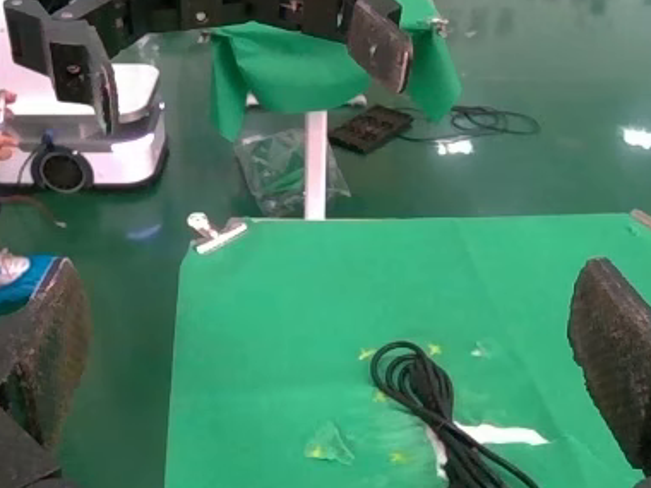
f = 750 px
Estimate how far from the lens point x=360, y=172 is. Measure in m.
It's about 1.92 meters away.

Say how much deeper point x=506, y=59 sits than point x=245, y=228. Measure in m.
by 1.67 meters

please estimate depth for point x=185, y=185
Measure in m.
About 2.42 meters from the camera.

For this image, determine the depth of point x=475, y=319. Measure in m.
Point x=475, y=319 sits about 0.79 meters away.

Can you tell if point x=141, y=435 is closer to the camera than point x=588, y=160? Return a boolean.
True

